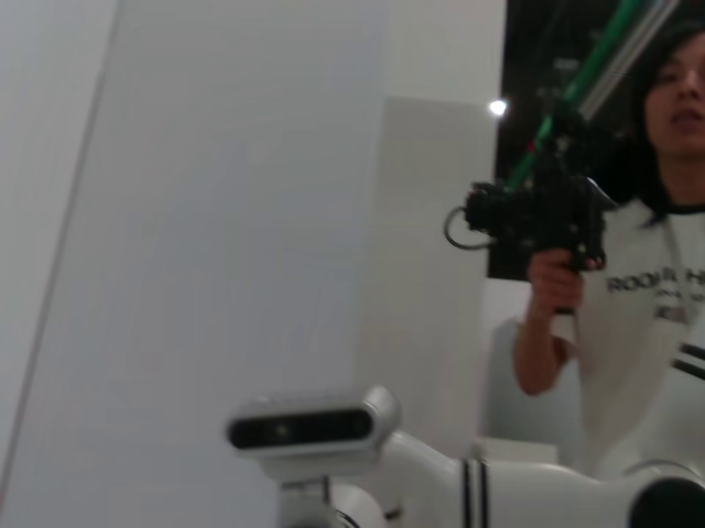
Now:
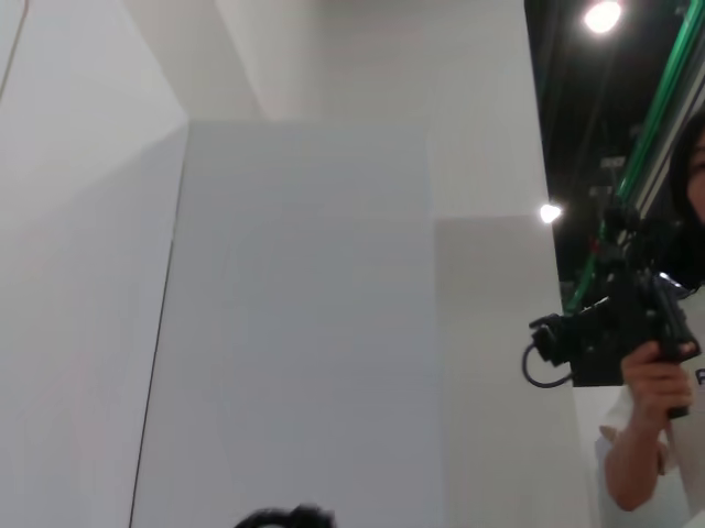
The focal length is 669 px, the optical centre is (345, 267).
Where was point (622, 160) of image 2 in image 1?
[576, 63]
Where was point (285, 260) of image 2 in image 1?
[224, 112]
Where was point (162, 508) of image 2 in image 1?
[69, 346]
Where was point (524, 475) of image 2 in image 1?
[426, 355]
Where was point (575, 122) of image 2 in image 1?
[538, 16]
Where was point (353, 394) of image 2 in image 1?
[277, 260]
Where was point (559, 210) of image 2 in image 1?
[506, 105]
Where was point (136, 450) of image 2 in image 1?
[45, 286]
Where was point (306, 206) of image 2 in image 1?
[253, 56]
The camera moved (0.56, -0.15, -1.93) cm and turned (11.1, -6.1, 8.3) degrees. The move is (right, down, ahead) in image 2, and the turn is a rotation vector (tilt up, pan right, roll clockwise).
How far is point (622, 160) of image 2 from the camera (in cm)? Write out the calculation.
In image 1: (576, 63)
Lens distortion: small
Without the rotation = (576, 63) rotated by (-11.1, 6.1, -8.3) degrees = (624, 157)
Shift in y = 157 − 160 = -3 px, too small to triangulate
Depth by eye ≈ 474.4 cm
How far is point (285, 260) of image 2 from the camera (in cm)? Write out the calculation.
In image 1: (224, 112)
Lens distortion: small
Without the rotation = (224, 112) rotated by (-11.1, 6.1, -8.3) degrees = (287, 258)
Shift in x = 287 − 285 = 2 px, too small to triangulate
Depth by eye ≈ 100.0 cm
